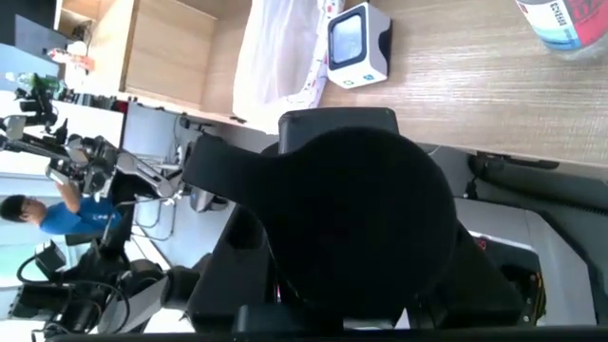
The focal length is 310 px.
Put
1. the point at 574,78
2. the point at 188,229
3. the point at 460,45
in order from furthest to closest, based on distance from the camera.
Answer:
1. the point at 188,229
2. the point at 460,45
3. the point at 574,78

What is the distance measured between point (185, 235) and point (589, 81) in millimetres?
3194

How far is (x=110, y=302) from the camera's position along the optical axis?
541 millimetres

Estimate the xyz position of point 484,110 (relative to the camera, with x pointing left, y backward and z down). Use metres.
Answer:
(-0.239, -0.411, -0.077)

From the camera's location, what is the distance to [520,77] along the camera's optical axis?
1.259ft

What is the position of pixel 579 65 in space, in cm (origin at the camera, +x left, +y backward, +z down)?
(-30.4, -34.2, -11.4)

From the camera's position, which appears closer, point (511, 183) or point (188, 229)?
point (511, 183)

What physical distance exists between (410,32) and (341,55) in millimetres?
117

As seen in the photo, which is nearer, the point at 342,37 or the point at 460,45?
the point at 460,45

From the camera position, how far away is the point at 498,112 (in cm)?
39.8

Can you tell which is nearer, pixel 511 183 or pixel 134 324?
pixel 134 324

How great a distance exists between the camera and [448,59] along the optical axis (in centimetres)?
45.6

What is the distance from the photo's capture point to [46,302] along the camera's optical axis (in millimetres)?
486

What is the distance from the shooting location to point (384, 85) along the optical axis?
53.7 cm

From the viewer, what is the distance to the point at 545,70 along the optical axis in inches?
14.33

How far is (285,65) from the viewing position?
0.692 metres

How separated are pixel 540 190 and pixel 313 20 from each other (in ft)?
2.720

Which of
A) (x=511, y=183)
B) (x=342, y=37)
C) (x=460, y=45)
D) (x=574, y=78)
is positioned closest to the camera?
(x=574, y=78)

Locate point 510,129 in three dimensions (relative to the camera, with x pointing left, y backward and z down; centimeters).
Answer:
(-25.7, -38.5, -4.8)

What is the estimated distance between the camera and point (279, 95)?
68.9cm

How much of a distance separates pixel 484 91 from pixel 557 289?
566mm

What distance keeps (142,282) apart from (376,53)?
58.1 centimetres

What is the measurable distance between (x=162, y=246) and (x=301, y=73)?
11.009 ft
